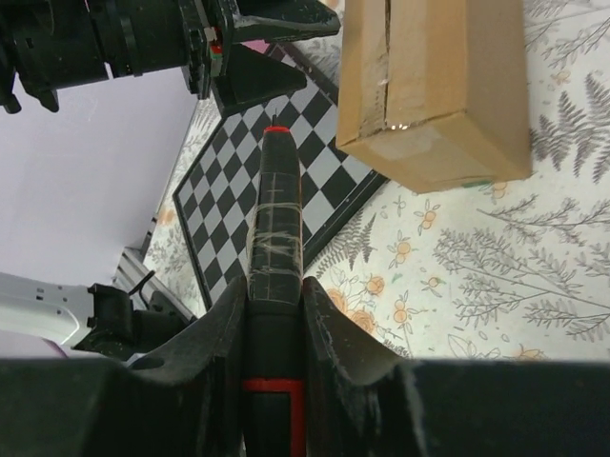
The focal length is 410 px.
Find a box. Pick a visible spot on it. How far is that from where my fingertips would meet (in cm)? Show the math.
Where the fingertips would meet: at (275, 284), depth ≈ 14.9 cm
Box: at (435, 92), depth ≈ 24.1 cm
Forward = object depth - fingertip depth = 24.1 - 14.9 = 9.2 cm
Right of the fingertips ≈ 9.3 cm
Down from the fingertips ≈ -10.1 cm
Distance = √(forward² + right² + down²) = √(9.2² + 9.3² + (-10.1)²) = 16.5 cm
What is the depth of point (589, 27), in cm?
30.1
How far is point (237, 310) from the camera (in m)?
0.106
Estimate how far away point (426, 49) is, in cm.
25.2
